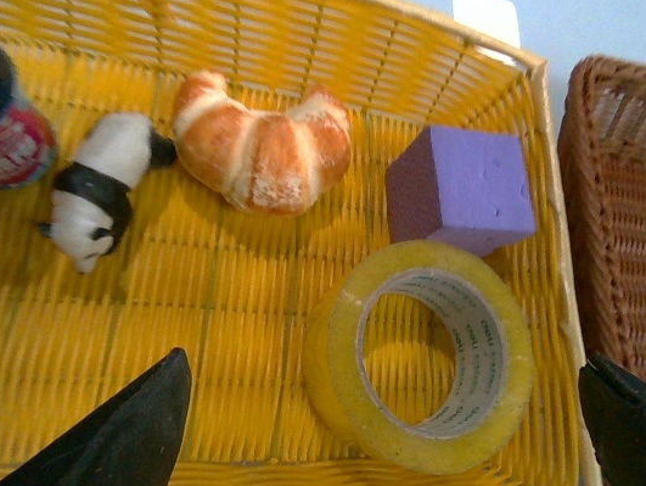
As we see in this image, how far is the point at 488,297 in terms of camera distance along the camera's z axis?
0.24 metres

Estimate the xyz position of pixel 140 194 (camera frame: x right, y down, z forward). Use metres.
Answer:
(-0.098, -0.026, 0.263)

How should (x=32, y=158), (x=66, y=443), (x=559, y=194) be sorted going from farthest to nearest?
(x=559, y=194)
(x=32, y=158)
(x=66, y=443)

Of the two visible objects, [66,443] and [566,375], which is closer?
[66,443]

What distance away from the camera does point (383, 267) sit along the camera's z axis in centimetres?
23.3

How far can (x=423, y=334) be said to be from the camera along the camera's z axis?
286 mm

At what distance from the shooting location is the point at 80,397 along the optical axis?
222mm

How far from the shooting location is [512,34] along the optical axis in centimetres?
40.0

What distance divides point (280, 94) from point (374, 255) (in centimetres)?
13.2

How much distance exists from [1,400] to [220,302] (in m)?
0.10

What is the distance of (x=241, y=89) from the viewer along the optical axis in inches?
11.86

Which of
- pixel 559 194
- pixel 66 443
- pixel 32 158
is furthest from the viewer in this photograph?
pixel 559 194

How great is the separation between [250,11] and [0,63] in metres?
0.13

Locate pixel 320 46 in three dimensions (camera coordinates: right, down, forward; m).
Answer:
(-0.001, -0.113, 0.287)

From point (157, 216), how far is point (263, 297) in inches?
2.80

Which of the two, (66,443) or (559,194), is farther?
(559,194)

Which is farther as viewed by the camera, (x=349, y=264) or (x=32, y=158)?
(x=349, y=264)

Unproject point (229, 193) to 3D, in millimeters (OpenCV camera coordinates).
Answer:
(-47, -25, 248)

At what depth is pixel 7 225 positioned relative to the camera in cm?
23.8

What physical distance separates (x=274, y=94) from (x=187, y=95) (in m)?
0.07

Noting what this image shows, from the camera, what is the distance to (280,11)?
27.0 cm

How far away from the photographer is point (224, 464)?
0.23 metres
